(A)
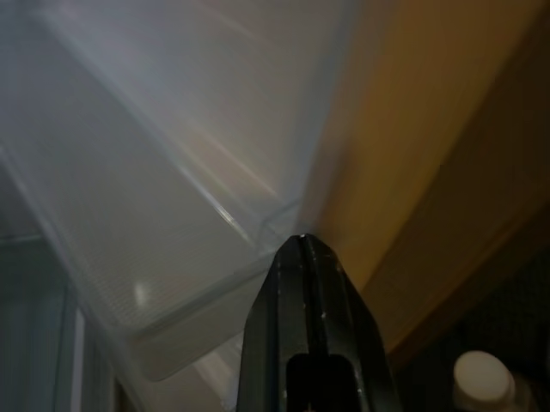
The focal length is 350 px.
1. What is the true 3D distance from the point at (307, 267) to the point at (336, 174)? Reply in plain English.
My estimate is 2.9 centimetres.
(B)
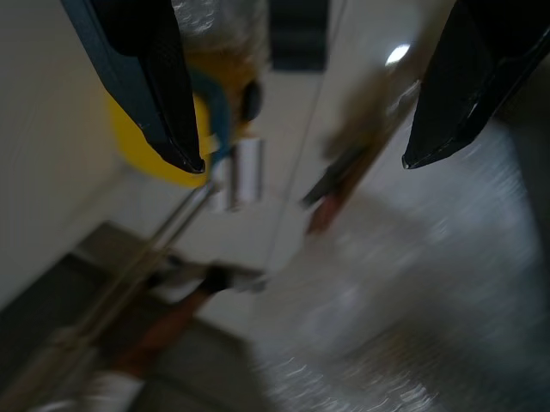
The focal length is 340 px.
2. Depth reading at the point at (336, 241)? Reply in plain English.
It's 48.1 centimetres away.
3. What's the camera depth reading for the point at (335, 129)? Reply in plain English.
It's 82.2 centimetres away.
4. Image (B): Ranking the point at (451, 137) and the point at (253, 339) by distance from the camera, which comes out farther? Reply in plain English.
I'd go with the point at (253, 339).
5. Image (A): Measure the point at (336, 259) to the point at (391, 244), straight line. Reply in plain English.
Looks like 2.2 centimetres.
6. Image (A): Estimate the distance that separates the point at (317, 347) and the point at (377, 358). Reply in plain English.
The distance is about 1.3 centimetres.
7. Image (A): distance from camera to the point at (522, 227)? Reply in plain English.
Roughly 10.5 centimetres.
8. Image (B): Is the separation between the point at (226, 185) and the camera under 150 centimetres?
Yes.
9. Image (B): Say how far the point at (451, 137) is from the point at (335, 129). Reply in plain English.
~76.7 centimetres
